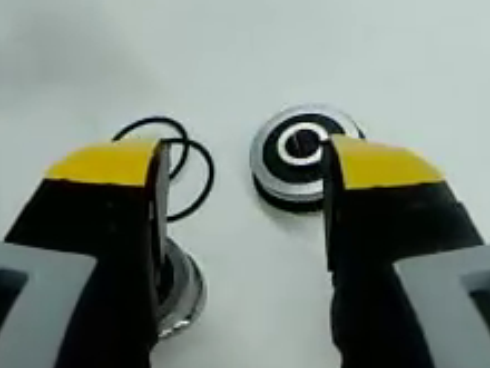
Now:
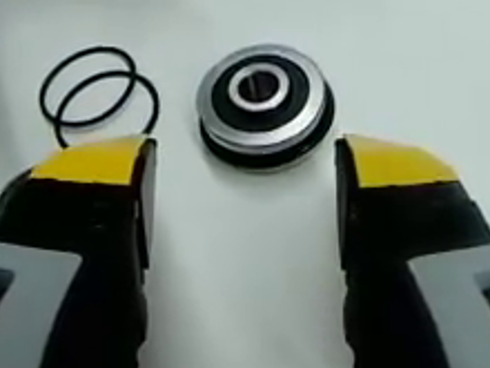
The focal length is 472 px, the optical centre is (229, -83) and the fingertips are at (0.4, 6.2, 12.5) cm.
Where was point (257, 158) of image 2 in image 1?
[304, 204]
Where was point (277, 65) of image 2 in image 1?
[317, 123]
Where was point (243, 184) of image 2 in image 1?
[293, 226]
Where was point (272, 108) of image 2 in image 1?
[316, 161]
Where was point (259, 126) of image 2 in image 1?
[306, 177]
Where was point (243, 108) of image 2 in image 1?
[292, 163]
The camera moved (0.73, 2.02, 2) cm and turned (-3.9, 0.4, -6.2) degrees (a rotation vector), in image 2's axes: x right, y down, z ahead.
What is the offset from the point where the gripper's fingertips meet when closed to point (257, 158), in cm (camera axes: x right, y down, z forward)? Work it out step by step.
Same point in image 1: (304, 204)
Lens distortion: too large to triangulate
Depth by eye: about 13.1 cm
Right of the camera: about 0.8 cm
Down from the camera: about 7.4 cm
From the fingertips = (right, down, depth) - fingertips = (0.8, 7.4, 13.1) - (0.4, 6.2, 12.5) = (0.4, 1.2, 0.6) cm
Between the fingers? maybe
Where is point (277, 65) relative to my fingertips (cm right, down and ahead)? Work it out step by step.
Same point in image 1: (317, 123)
Lens distortion: too large to triangulate
Depth by eye: about 15.0 cm
Right of the camera: about 1.6 cm
Down from the camera: about 4.9 cm
From the fingertips = (right, down, depth) - fingertips = (1.6, 4.9, 15.0) - (0.4, 6.2, 12.5) = (1.2, -1.3, 2.5) cm
Between the fingers? no
